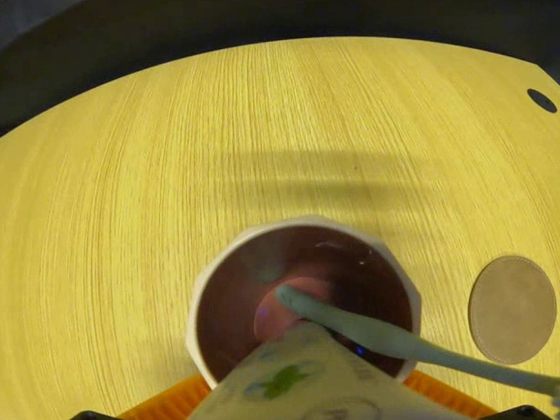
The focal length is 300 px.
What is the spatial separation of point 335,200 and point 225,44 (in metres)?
0.316

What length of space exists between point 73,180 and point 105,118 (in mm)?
115

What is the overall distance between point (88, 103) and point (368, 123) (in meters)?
0.433

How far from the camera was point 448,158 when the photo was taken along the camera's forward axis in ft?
0.882

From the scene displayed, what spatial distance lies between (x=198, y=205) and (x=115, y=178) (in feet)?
0.394

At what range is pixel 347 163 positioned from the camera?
27.3cm

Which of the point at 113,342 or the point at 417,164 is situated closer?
the point at 113,342

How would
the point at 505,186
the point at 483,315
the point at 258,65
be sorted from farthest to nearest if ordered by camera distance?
the point at 258,65
the point at 505,186
the point at 483,315

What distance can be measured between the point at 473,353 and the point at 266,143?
303mm

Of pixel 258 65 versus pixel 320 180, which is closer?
pixel 320 180

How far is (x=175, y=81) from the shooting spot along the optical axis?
36.5 centimetres

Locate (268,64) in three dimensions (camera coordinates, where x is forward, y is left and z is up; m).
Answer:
(0.362, 0.021, 0.234)

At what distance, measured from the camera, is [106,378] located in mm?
195

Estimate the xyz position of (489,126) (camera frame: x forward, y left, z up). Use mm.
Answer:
(289, -261, 134)

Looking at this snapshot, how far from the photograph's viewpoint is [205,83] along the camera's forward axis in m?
0.354

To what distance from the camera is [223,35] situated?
13.34 inches

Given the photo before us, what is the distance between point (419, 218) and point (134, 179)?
293 mm

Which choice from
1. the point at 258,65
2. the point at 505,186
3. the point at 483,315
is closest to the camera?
the point at 483,315

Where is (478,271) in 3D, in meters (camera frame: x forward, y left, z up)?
(0.214, -0.180, -0.058)

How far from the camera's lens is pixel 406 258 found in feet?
0.743

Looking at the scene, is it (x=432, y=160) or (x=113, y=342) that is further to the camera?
(x=432, y=160)

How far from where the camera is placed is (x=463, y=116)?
0.297m

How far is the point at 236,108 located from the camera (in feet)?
1.057
